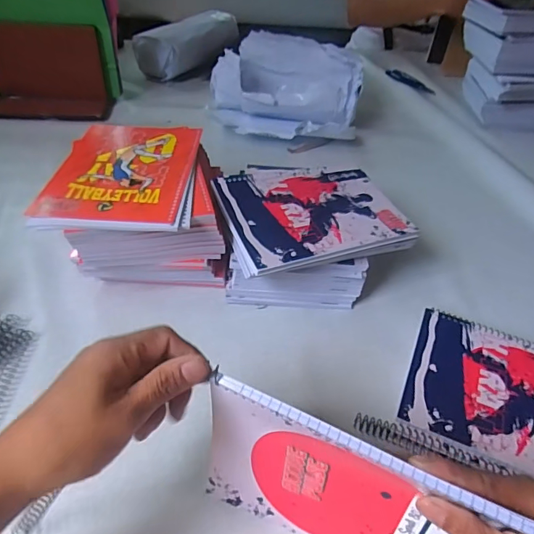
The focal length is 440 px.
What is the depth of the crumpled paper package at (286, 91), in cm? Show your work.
Edge pixels: (209, 84), (362, 84)
Real size: about 28.1 cm
Apparent size = 362 - 209 = 153 px
Depth = focal length * real size / apparent size = 440 * 28.1 / 153 = 80.8 cm
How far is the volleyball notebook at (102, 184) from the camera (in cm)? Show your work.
Edge pixels: (27, 207), (182, 212)
Real size: about 17.5 cm
Apparent size = sqrt((182 - 27)^2 + (212 - 207)^2) = 155 px
Depth = focal length * real size / apparent size = 440 * 17.5 / 155 = 49.7 cm
